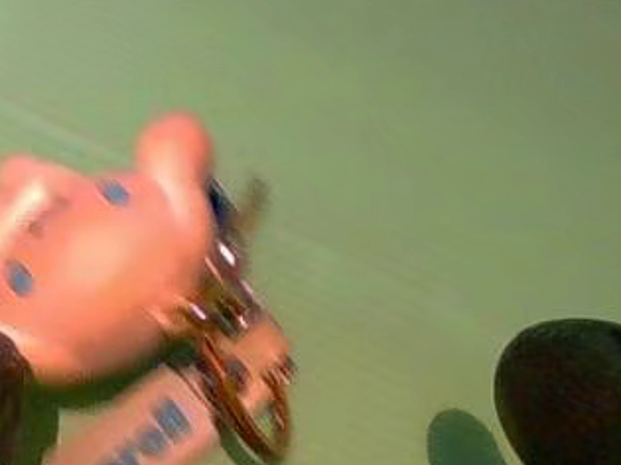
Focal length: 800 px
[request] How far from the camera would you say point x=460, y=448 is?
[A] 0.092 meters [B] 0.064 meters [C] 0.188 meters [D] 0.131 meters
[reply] D
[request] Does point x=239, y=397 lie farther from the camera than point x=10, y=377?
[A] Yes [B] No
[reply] A
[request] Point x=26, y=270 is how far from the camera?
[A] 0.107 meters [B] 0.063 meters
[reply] A
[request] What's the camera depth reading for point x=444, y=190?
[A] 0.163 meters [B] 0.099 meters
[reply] A
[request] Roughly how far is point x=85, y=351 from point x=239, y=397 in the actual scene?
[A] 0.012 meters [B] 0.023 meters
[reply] B
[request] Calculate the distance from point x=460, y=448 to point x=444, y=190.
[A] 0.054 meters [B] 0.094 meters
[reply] A
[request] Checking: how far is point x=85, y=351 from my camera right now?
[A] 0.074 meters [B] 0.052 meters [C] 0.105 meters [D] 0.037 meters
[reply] C
